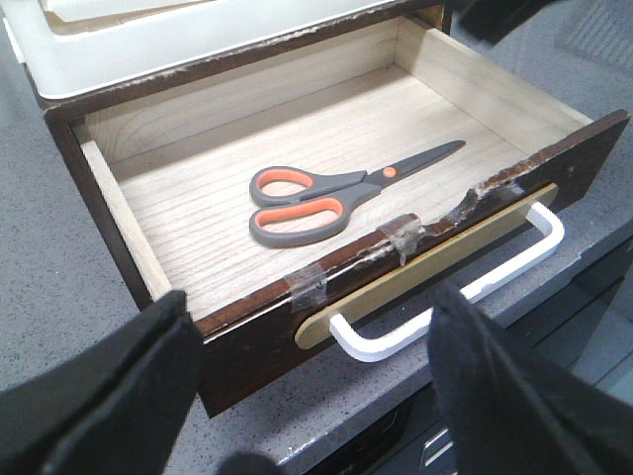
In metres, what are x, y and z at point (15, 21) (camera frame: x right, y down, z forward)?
(-0.175, -0.112, 0.282)

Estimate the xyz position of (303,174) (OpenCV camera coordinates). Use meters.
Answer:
(-0.011, -0.032, 0.377)

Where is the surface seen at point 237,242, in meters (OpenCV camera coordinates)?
(-0.056, 0.019, 0.343)

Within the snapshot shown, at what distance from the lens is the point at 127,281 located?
41.7cm

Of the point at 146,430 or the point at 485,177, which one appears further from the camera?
the point at 485,177

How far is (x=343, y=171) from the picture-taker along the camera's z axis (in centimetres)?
39.4

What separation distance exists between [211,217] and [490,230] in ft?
0.639

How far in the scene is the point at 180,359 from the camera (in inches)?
3.95

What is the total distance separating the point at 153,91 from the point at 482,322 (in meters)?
0.297

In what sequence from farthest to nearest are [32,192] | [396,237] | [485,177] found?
[32,192], [485,177], [396,237]

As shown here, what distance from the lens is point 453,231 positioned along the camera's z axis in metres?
0.283

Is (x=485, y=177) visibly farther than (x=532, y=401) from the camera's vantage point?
Yes

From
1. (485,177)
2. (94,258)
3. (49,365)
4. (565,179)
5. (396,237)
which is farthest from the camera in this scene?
(94,258)

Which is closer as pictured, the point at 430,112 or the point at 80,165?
the point at 80,165

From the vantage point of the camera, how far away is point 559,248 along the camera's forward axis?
0.468 m

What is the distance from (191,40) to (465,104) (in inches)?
9.51

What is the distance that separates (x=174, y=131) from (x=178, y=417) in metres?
0.336

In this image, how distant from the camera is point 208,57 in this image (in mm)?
343

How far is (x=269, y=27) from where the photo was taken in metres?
0.360

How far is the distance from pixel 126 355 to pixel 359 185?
30.1 cm

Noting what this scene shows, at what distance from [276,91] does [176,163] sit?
0.367 ft

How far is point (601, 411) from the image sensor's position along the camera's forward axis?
0.070 meters

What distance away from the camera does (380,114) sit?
443 mm
